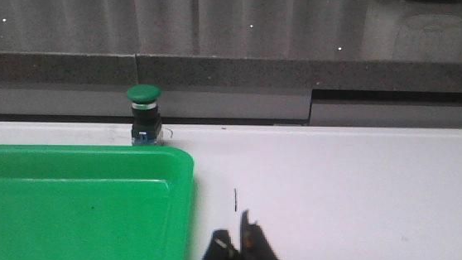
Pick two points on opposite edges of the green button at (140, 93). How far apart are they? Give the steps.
Actual size ~ 3.5 cm
Opposite edges: (127, 93), (160, 93)
Size in the image = 160 - 127 = 33 px
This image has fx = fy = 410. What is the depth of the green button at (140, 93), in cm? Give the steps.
Distance = focal length * actual size / size in the image = 410 * 3.5 / 33 = 43.5 cm
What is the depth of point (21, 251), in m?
0.333
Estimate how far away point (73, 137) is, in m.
0.512
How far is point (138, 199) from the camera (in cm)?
39.8
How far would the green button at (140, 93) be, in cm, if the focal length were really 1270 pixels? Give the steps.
Distance = focal length * actual size / size in the image = 1270 * 3.5 / 33 = 134.7 cm
